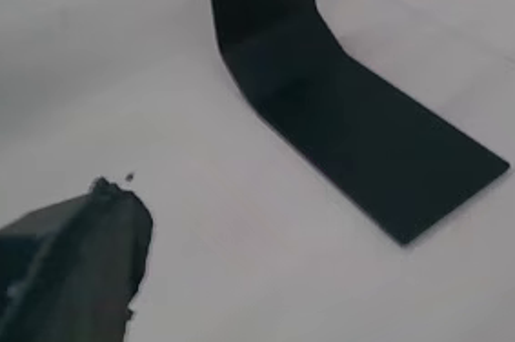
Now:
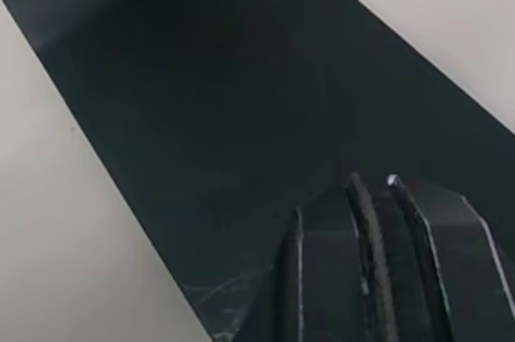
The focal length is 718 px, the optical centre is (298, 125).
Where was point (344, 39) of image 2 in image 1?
[375, 106]
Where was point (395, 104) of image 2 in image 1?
[397, 131]
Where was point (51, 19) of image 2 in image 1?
[240, 92]
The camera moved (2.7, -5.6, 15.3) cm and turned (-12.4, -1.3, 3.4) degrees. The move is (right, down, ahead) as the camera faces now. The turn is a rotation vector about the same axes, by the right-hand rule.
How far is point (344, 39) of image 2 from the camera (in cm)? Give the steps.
Match in image 1: (375, 106)
Lens distortion: small
Corrected for the turn = (375, 106) rotated by (12.4, 1.3, -3.4) degrees = (388, -58)
Shift in y = -58 − 39 = -97 px
Pixels from centre = -58 − 125 = -183 px
Depth = (focal length × move down − pixels from centre × move ahead) ÷ shift = (718 × (-5.6) − (-183) × 15.3) ÷ (-97) = (-4020.8 − (-2799.9)) ÷ (-97) = -1220.9 ÷ (-97) = 12.6 cm
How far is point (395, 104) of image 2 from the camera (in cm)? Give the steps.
Match in image 1: (397, 131)
Lens distortion: small
Corrected for the turn = (397, 131) rotated by (12.4, 1.3, -3.4) degrees = (412, -33)
Shift in y = -33 − 104 = -137 px
Pixels from centre = -33 − 125 = -158 px
Depth = (focal length × move down − pixels from centre × move ahead) ÷ shift = (718 × (-5.6) − (-158) × 15.3) ÷ (-137) = (-4020.8 − (-2417.4)) ÷ (-137) = -1603.4 ÷ (-137) = 11.7 cm
